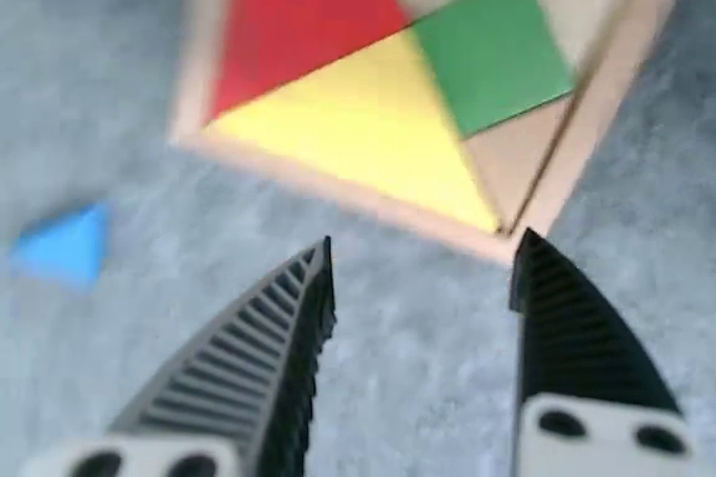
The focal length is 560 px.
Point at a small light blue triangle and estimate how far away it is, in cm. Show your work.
Location: (62, 244)
Endpoints: (28, 228), (107, 250)
Size in the image = √((107 - 28)² + (250 - 228)²) = 82 px
Real size ≈ 3.0 cm
Distance from the camera = focal length · real size / size in the image = 560 · 3.0 / 82 = 20.5 cm
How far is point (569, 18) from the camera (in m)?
0.156
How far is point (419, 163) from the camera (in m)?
0.167
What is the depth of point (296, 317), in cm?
9.7
